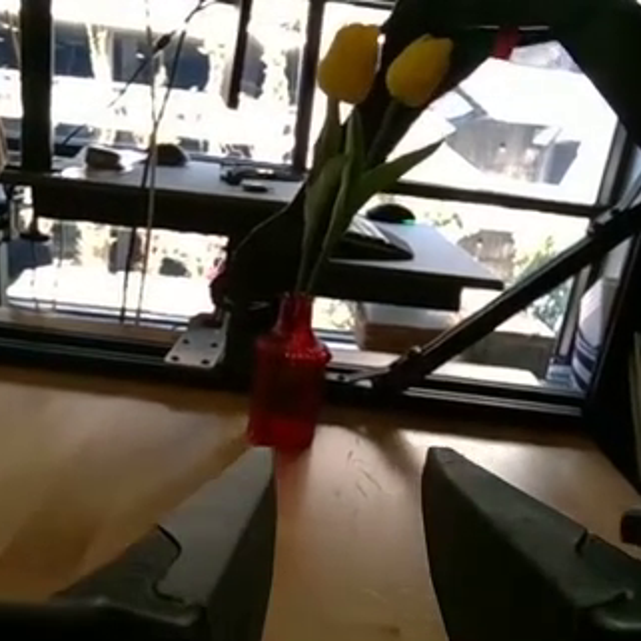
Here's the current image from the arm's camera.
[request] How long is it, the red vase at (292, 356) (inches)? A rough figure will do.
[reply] About 5 inches.
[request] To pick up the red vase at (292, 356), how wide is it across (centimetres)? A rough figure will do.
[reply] About 6 centimetres.
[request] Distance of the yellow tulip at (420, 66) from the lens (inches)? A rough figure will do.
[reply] About 17 inches.
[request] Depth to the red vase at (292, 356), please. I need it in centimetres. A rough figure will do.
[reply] About 53 centimetres.
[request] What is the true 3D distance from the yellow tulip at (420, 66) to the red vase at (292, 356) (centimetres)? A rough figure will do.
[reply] About 23 centimetres.
